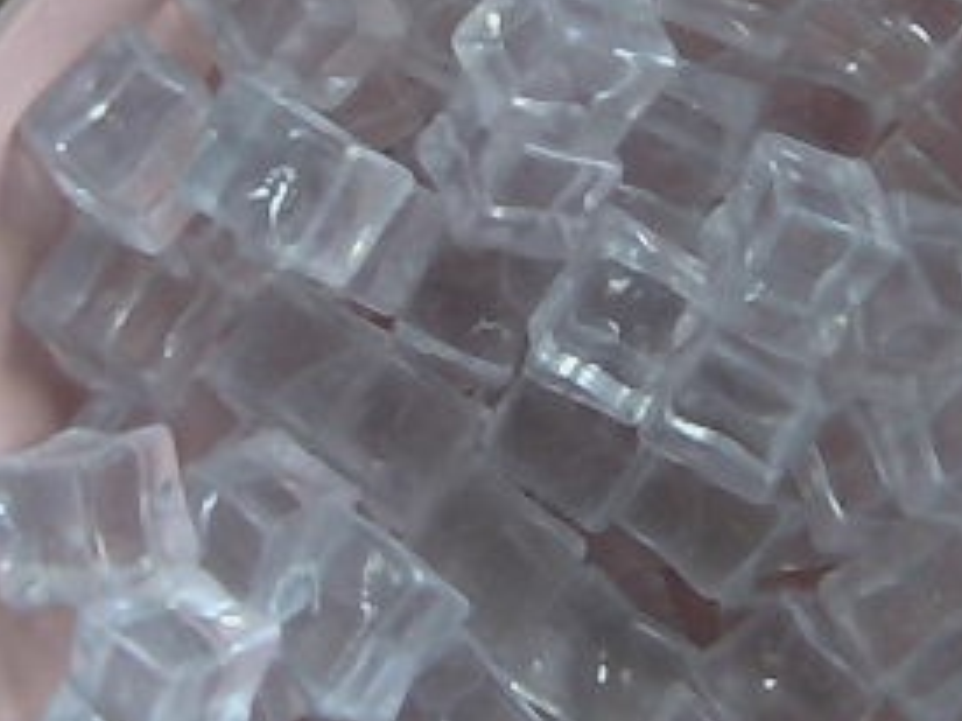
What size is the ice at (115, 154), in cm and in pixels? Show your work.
Actual size ≈ 2.5 cm
Opposite edges: (74, 204), (187, 71)
Apparent size = √((187 - 74)² + (204 - 71)²) = 175 px
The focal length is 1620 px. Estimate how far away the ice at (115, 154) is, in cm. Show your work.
Distance = focal length · actual size / apparent size = 1620 · 2.5 / 175 = 23.1 cm
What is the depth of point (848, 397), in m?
0.246
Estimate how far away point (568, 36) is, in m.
0.253
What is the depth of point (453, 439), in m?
0.247
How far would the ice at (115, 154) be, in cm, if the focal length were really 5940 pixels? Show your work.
Distance = focal length · actual size / apparent size = 5940 · 2.5 / 175 = 84.9 cm
